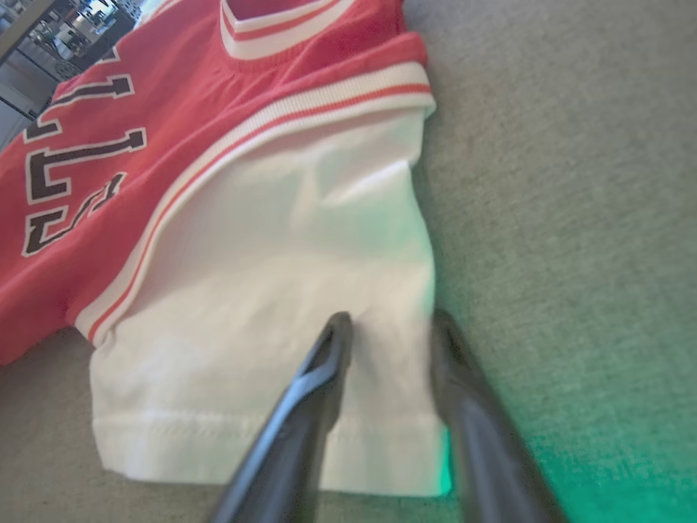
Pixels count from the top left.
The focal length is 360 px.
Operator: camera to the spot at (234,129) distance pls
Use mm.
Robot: 123 millimeters
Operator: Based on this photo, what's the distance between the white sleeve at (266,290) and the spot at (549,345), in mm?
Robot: 77 millimeters
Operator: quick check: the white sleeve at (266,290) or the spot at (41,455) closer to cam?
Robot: the white sleeve at (266,290)
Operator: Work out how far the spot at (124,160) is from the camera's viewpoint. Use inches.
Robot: 7.3 inches
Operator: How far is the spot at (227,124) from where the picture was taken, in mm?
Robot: 126 millimeters
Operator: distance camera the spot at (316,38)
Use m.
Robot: 0.126 meters
